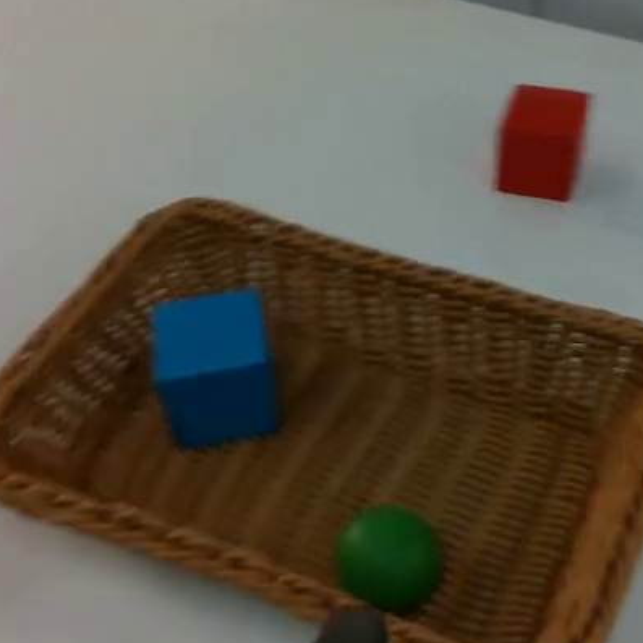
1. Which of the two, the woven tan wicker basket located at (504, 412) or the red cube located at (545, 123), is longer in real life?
The woven tan wicker basket
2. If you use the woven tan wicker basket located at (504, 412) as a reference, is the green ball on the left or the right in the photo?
Left
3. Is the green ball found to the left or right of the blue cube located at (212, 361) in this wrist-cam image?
Right
